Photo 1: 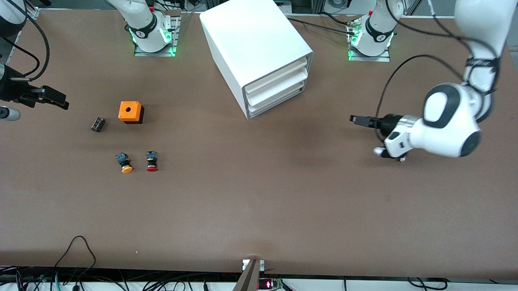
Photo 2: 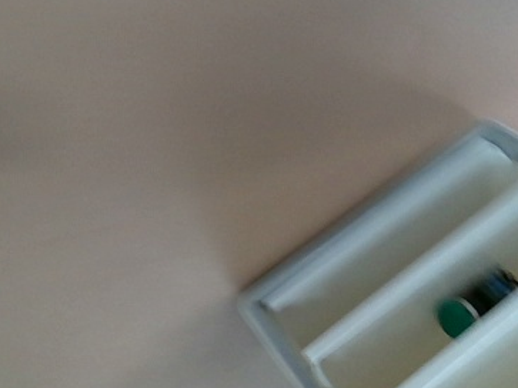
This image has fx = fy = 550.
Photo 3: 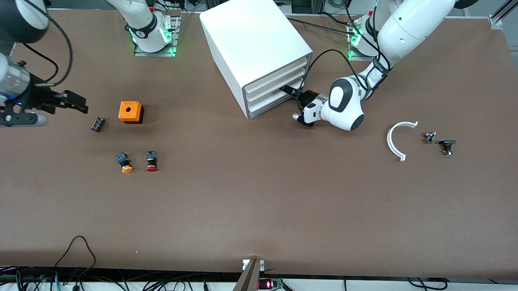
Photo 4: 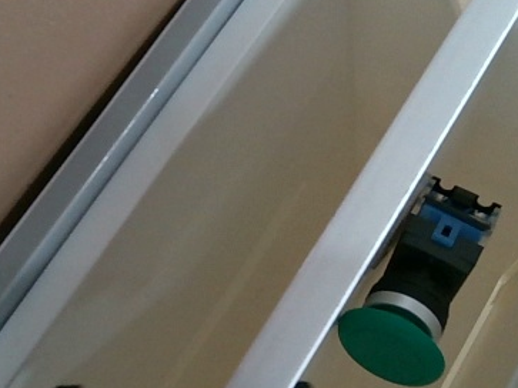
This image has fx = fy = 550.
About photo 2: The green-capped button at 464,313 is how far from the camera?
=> Roughly 0.489 m
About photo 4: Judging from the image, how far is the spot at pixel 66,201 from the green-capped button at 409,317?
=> Roughly 0.131 m
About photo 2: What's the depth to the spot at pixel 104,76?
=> Roughly 0.297 m
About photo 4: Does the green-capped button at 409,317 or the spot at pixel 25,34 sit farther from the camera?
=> The green-capped button at 409,317
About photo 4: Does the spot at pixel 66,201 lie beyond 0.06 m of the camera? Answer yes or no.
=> Yes
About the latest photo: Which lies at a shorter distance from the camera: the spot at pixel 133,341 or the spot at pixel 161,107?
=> The spot at pixel 161,107
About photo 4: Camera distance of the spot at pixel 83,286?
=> Roughly 0.150 m
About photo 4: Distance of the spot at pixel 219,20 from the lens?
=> Roughly 0.168 m
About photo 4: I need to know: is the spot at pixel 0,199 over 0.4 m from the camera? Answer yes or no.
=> No
